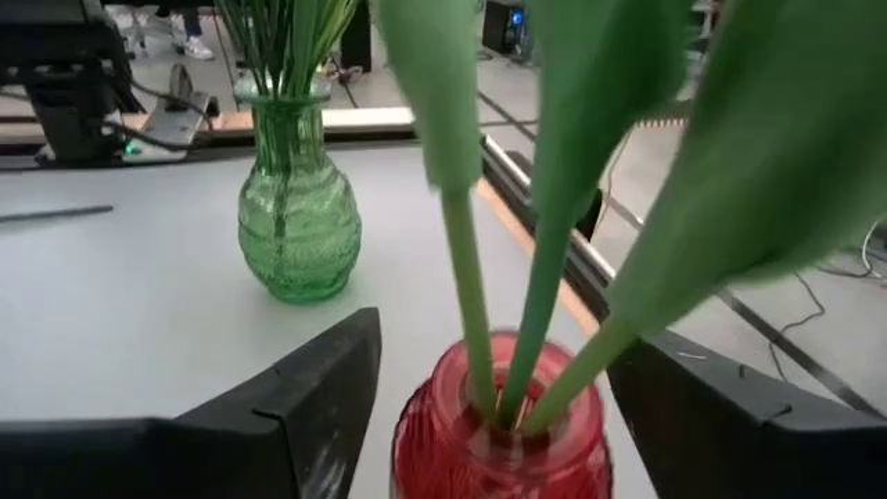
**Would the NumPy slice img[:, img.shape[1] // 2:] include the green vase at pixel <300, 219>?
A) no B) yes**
A) no

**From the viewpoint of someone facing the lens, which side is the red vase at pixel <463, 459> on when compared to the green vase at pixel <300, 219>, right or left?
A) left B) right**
A) left

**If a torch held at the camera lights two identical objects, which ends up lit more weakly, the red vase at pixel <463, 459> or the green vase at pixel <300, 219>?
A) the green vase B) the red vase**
A) the green vase

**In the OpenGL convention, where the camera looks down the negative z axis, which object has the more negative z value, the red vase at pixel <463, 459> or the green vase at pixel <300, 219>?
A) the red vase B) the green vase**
B) the green vase

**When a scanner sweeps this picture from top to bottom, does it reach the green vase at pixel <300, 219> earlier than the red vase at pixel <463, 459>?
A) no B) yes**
B) yes

